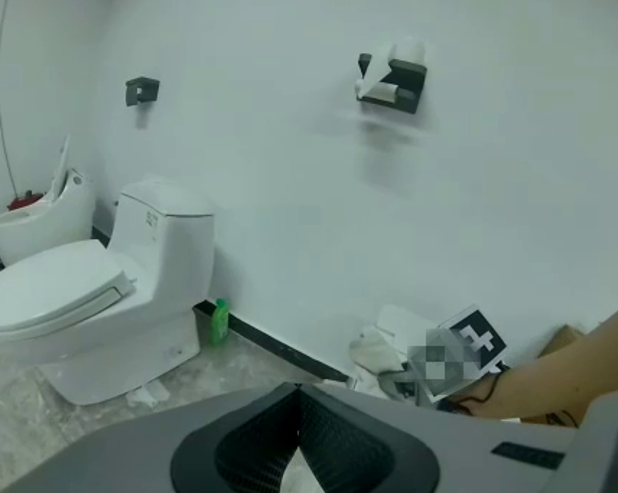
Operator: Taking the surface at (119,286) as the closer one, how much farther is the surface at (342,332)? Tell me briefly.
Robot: About 0.334 metres.
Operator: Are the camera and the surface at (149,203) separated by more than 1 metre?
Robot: No.
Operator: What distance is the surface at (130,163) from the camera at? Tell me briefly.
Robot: 1.029 metres from the camera.
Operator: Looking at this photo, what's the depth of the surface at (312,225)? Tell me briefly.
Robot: Depth: 0.726 metres.
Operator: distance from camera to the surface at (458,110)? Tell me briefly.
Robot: Depth: 0.496 metres.
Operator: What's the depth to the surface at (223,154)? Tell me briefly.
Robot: Maybe 0.789 metres.
